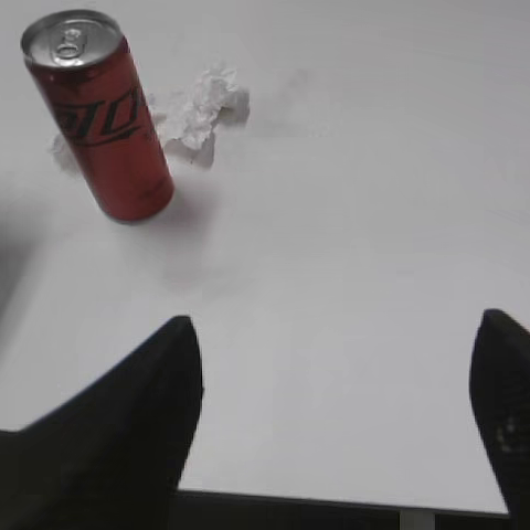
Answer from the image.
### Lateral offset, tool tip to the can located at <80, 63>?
left by 5.3 inches

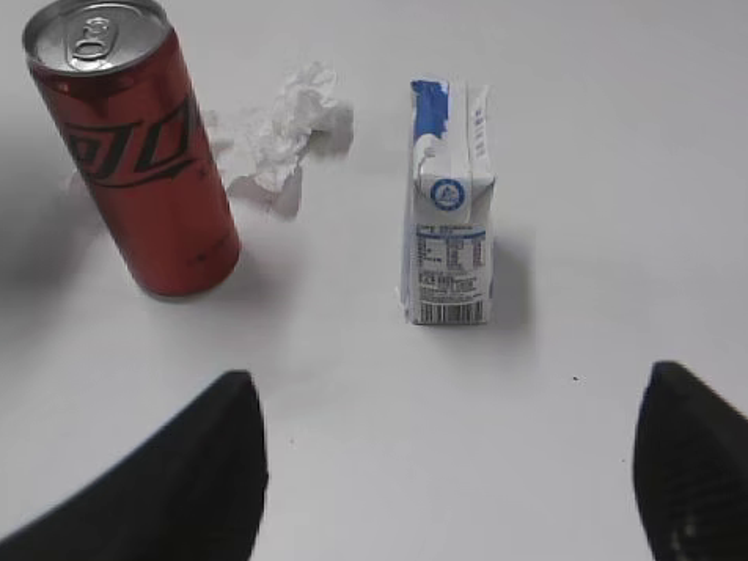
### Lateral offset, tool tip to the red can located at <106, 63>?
left by 4.9 inches

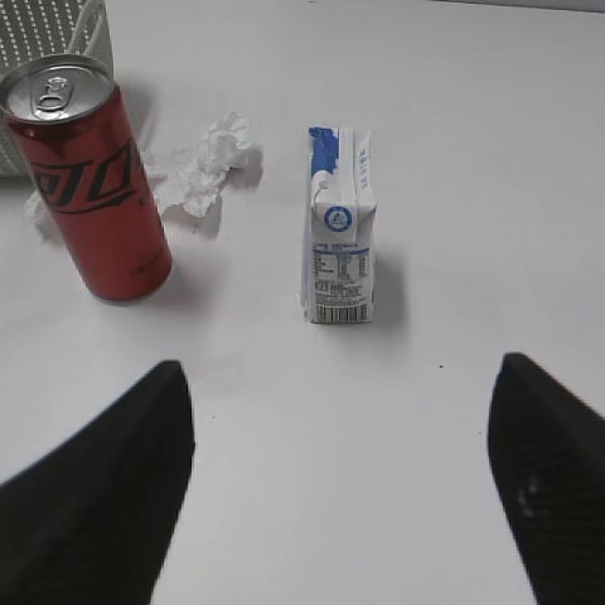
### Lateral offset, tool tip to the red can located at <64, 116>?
left by 4.9 inches

